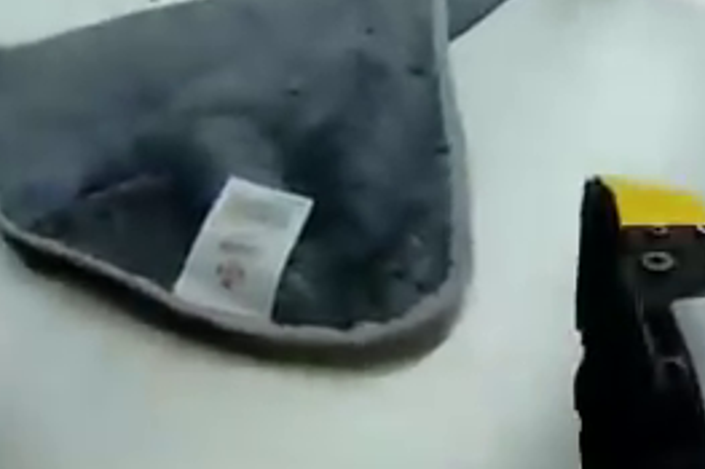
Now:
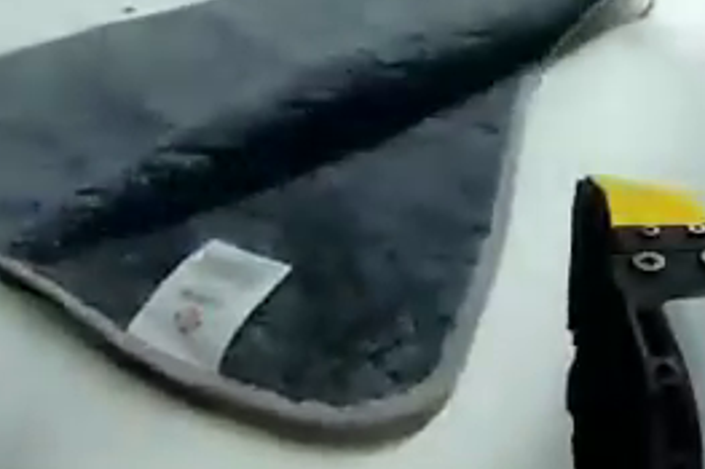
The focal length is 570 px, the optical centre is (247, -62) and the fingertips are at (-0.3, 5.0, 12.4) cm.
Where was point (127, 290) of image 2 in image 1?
[154, 263]
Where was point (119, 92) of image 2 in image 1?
[146, 75]
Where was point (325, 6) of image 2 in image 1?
out of view
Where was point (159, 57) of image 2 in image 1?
[187, 42]
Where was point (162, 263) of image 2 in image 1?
[191, 226]
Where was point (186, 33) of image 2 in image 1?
[214, 19]
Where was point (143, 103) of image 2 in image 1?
[171, 85]
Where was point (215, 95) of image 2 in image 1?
[244, 80]
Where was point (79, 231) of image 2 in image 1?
[108, 206]
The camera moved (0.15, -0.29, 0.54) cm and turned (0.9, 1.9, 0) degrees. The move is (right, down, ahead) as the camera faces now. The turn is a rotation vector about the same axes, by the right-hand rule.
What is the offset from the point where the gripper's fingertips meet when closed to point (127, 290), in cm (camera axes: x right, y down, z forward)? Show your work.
Same point in image 1: (154, 263)
Lens distortion: too large to triangulate
Depth ~ 15.6 cm
Right of the camera ~ -3.9 cm
Down from the camera ~ 11.4 cm
Offset = (right, down, depth) - fingertips = (-3.9, 11.4, 15.6) - (-0.3, 5.0, 12.4) = (-3.6, 6.4, 3.2) cm
Would closing now pinch that exact spot? no
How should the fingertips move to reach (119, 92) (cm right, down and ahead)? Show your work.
Same point in image 1: (146, 75)
Lens distortion: small
Without the rotation = (146, 75) rotated by (-0.9, -1.9, 0) degrees = (126, 85)
Shift in x = 126 - 119 = 7 px, too small to triangulate
Depth ~ 27.1 cm
Right of the camera ~ -6.4 cm
Down from the camera ~ 7.6 cm
Offset = (right, down, depth) - fingertips = (-6.4, 7.6, 27.1) - (-0.3, 5.0, 12.4) = (-6.1, 2.6, 14.7) cm
Would closing now pinch that exact spot? no
